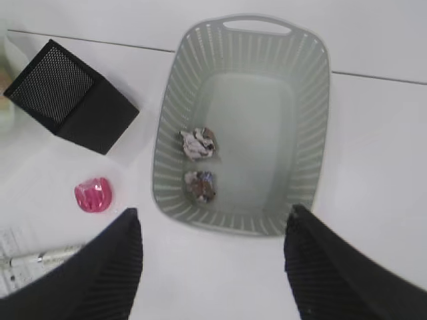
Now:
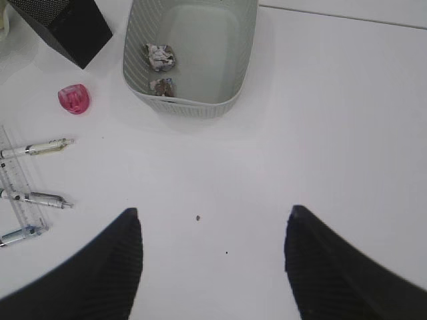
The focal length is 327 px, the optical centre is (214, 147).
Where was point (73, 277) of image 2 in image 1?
on the gripper
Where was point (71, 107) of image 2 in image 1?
[90, 205]
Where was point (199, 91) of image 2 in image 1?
[245, 186]
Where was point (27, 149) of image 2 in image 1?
[40, 256]
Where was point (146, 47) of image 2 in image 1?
[180, 135]
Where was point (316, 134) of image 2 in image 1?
[400, 249]
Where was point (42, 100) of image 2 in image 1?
[57, 194]
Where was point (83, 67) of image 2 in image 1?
[103, 153]
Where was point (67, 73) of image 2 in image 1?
[83, 161]
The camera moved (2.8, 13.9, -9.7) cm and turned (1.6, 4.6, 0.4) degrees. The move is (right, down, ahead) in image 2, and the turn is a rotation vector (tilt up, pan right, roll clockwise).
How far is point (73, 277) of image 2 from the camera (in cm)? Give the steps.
In image 1: it moves with the camera, so can't triangulate
Estimated depth ≈ 7.5 cm
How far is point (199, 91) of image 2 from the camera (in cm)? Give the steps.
In image 1: (245, 186)
Lens distortion: small
Without the rotation = (245, 186) rotated by (-1.6, -4.6, -0.4) degrees = (219, 195)
Shift in y = 195 - 91 = 104 px
Pixels from centre = 195 - 147 = 48 px
Depth = (focal length × move down - pixels from centre × move ahead) / shift = (327 × 13.9 - 48 × (-9.7)) / 104 = (4545.3 - (-465.6)) / 104 = 5010.9 / 104 = 48.2 cm
